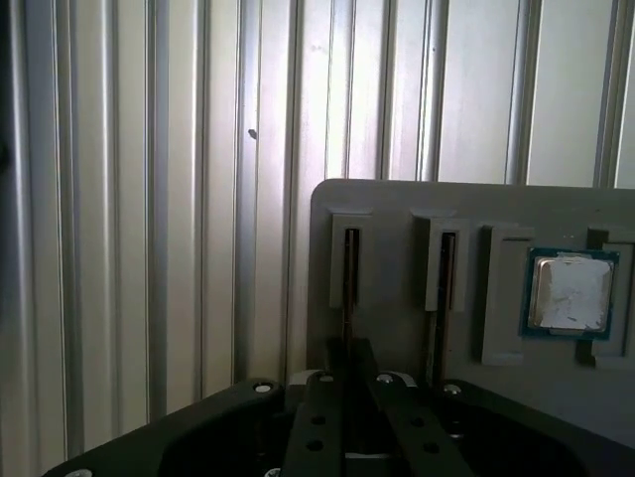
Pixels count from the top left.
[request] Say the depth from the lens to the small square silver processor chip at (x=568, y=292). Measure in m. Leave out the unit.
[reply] 0.155
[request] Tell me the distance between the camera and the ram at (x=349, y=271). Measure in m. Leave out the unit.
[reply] 0.159
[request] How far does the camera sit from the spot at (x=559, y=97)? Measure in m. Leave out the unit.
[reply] 0.166
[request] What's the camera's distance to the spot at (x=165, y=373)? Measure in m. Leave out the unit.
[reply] 0.181
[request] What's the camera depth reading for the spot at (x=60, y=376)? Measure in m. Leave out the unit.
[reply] 0.181
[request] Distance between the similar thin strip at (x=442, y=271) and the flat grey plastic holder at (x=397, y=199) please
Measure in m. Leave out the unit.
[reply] 0.035
